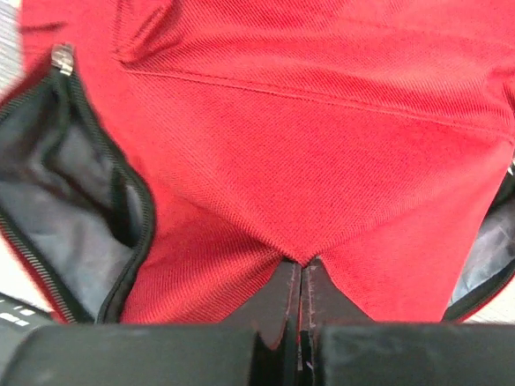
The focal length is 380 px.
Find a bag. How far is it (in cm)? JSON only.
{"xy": [225, 137], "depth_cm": 13.9}
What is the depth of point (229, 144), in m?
0.14
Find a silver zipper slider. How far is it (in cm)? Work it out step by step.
Location: (61, 56)
Edge pixels: (62, 45), (62, 73)
Size in the image = 73 - 45 = 28 px
Real size ~ 1.2 cm
Depth = focal length * real size / size in the image = 380 * 1.2 / 28 = 16.3 cm
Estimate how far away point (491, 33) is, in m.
0.15
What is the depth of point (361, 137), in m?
0.15
